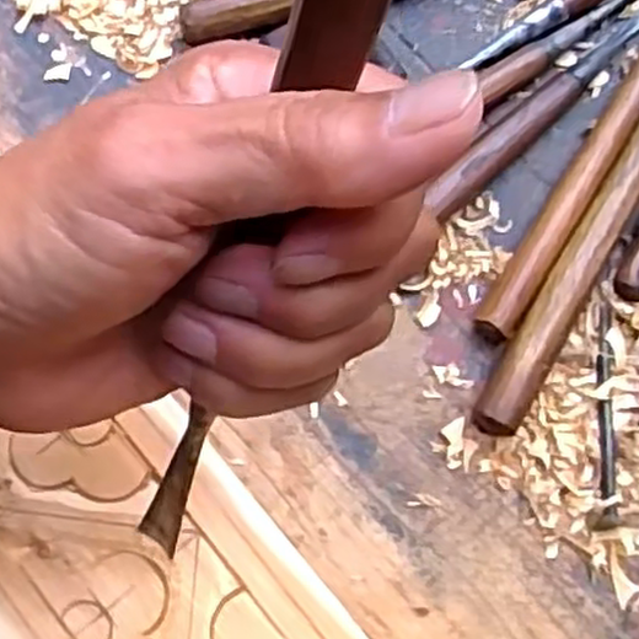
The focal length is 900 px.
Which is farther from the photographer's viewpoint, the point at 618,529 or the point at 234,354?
the point at 618,529

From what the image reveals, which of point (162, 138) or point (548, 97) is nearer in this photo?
point (162, 138)

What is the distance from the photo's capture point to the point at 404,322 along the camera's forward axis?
369 mm

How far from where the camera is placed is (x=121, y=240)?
6.79 inches

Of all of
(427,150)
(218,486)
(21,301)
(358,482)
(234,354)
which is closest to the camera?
(427,150)

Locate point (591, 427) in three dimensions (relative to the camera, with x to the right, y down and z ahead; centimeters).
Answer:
(10.5, 4.2, 36.5)

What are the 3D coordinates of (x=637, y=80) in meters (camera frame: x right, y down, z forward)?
(0.137, -0.104, 0.401)

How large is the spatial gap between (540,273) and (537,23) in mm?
115

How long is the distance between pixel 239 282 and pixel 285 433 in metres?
0.161

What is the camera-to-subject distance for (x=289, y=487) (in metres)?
0.347

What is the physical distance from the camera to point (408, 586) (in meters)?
0.344

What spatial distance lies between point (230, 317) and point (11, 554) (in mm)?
153

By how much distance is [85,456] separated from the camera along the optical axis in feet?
1.022

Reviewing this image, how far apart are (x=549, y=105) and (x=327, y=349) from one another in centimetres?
22.4

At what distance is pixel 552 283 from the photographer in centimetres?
36.6

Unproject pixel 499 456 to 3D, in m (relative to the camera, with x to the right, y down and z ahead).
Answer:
(0.069, 0.053, 0.359)

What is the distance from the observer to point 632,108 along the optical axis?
1.289ft

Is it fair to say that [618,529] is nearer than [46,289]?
No

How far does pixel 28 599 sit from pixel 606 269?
259 mm

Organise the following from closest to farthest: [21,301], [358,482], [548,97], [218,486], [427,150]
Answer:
[427,150], [21,301], [218,486], [358,482], [548,97]

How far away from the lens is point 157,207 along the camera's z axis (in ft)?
0.556

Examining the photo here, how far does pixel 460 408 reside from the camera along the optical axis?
362 millimetres

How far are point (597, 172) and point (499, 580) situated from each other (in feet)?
0.554
